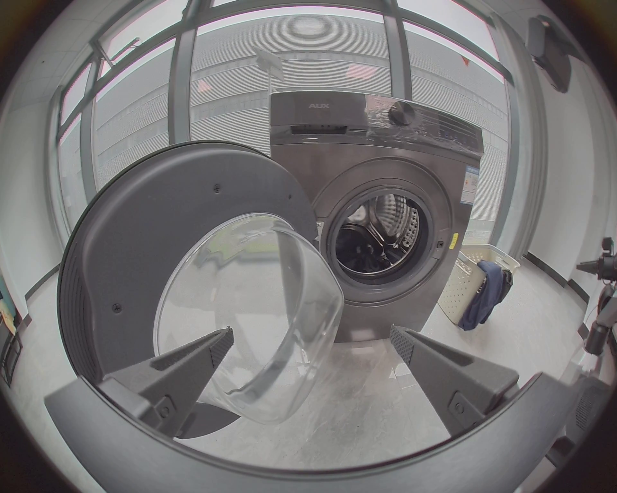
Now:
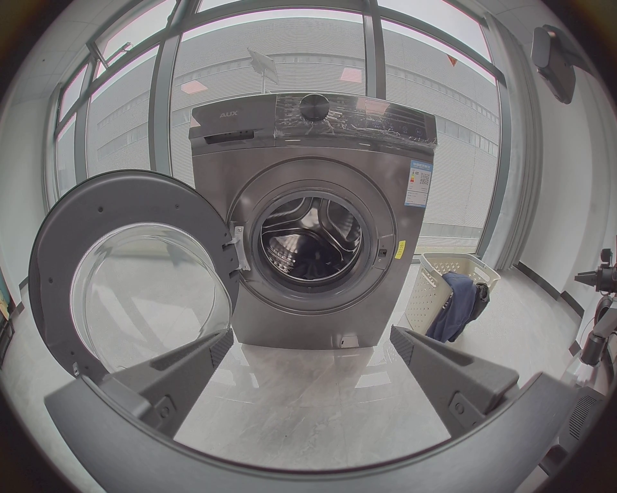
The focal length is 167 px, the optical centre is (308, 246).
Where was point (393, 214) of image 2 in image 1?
[451, 210]
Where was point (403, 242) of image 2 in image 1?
[456, 234]
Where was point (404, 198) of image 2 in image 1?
[460, 197]
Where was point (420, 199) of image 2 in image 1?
[471, 198]
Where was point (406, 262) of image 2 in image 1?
[456, 252]
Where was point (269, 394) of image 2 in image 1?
[333, 388]
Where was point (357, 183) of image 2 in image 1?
[428, 183]
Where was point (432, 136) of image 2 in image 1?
[481, 147]
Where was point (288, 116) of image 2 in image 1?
[380, 117]
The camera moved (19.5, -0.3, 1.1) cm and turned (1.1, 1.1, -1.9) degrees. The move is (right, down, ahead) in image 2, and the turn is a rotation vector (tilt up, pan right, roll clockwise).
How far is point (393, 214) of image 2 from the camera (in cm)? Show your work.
Same point in image 1: (451, 210)
Lens distortion: too large to triangulate
Depth ≈ 37.6 cm
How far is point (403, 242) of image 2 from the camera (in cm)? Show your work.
Same point in image 1: (456, 234)
Lens distortion: too large to triangulate
Depth ≈ 40.4 cm
